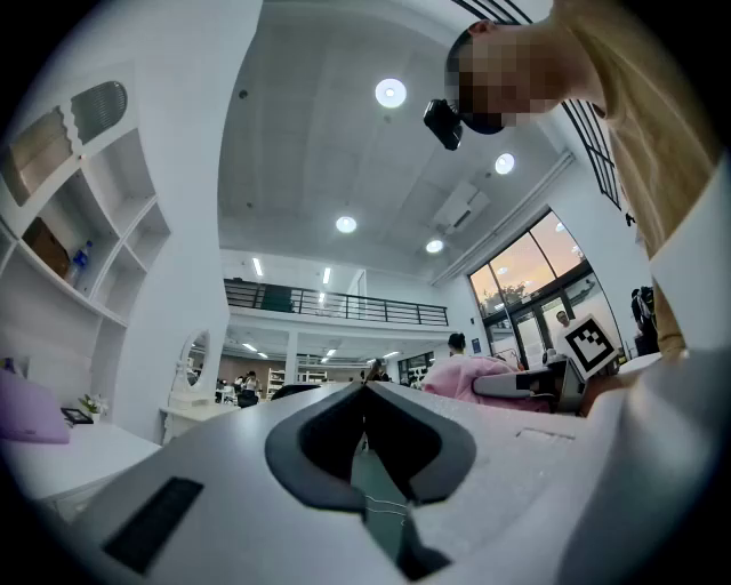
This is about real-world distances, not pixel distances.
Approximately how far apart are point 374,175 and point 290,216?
299.5cm

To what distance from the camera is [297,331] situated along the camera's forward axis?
4.21 meters

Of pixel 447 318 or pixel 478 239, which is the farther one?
pixel 447 318

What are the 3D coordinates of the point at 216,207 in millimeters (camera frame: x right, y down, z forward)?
(-1667, -974, 1470)

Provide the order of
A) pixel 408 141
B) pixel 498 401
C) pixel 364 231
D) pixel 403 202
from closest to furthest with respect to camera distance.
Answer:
1. pixel 498 401
2. pixel 408 141
3. pixel 403 202
4. pixel 364 231

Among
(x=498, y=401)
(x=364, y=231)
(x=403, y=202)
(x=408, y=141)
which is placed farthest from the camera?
(x=364, y=231)

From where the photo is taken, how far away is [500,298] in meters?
4.86

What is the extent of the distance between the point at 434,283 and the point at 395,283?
1.76 meters

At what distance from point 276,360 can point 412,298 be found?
6.13 metres

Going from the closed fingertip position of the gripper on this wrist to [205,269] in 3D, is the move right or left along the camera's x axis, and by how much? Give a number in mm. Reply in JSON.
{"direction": "left", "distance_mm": 1756}

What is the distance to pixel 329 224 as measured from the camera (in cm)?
559.2

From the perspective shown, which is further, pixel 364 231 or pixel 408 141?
pixel 364 231

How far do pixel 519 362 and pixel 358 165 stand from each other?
7.24 m

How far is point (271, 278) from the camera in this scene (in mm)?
6584

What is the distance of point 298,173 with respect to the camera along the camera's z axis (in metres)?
4.10

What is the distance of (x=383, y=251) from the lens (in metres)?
6.53

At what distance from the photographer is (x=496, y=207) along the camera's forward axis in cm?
447.9

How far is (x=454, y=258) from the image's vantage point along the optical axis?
655.7cm

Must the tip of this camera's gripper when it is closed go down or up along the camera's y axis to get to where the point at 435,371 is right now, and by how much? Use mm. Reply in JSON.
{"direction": "down", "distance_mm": 72}

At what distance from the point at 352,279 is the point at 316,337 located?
2.90 metres

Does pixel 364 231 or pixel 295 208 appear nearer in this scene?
pixel 295 208

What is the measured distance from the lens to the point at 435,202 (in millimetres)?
4871

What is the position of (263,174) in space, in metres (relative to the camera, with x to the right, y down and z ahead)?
(-2.898, -3.426, 3.948)

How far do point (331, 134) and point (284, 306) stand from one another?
466.8 centimetres

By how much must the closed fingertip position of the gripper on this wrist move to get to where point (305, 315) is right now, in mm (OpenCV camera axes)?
(-1566, 538, 4296)

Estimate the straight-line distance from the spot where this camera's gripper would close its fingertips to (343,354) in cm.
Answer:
688.0

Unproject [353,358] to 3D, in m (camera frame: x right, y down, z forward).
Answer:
(-0.453, 2.665, 6.843)
